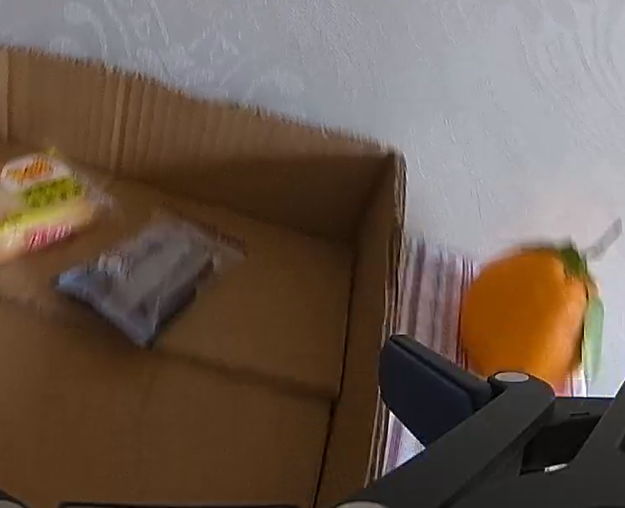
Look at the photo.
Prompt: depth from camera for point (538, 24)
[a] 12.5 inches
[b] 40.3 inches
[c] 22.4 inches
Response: [a]

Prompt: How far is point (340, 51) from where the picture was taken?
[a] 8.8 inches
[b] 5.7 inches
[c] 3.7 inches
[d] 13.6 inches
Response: [d]

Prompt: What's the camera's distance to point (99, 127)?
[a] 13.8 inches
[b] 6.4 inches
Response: [a]

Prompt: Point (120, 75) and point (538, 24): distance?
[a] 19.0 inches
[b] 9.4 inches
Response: [b]

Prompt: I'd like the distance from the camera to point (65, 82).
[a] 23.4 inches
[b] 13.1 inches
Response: [b]

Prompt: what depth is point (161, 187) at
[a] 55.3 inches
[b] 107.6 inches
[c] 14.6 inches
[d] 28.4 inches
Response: [c]

